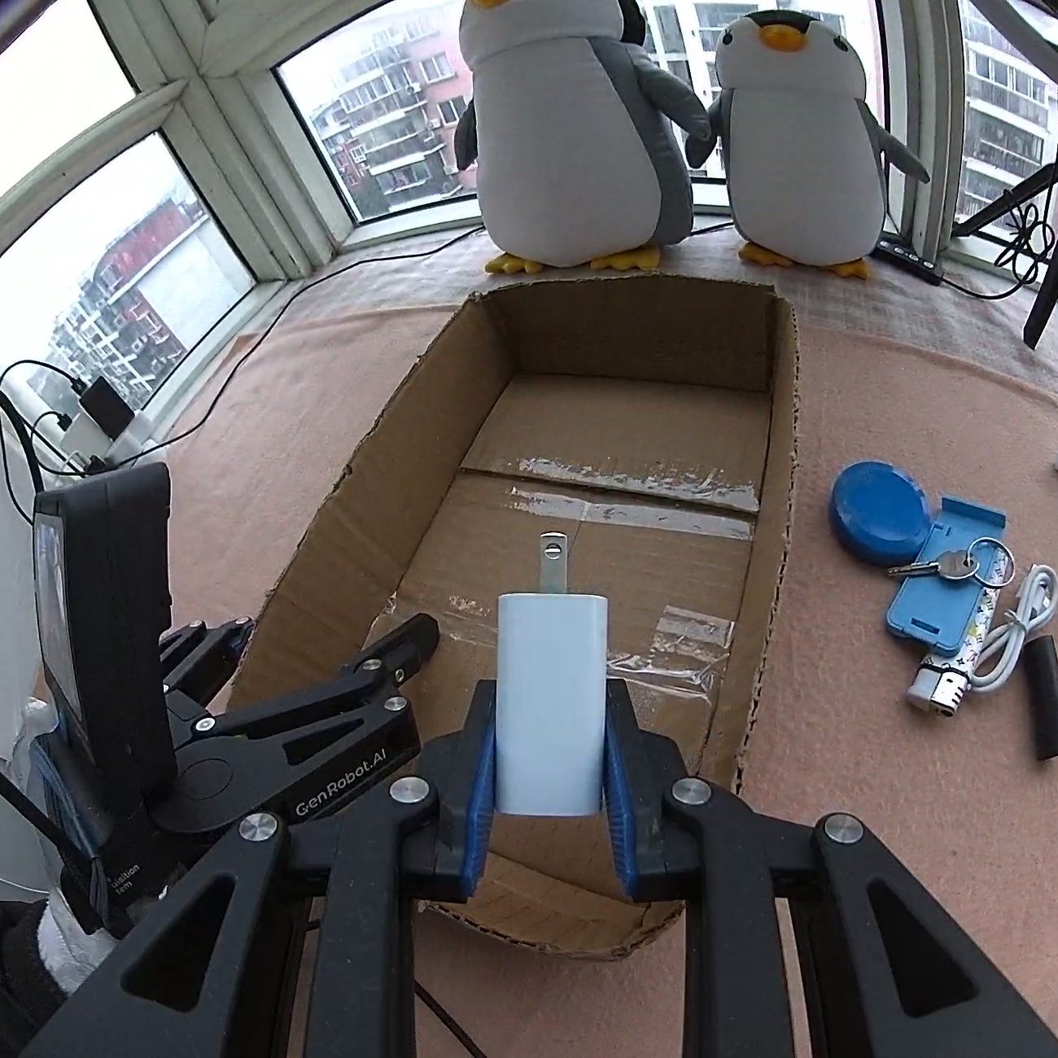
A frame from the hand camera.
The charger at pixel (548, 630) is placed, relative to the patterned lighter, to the left in this shot.
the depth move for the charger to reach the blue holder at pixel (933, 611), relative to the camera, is farther
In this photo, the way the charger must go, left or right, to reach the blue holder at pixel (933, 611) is right.
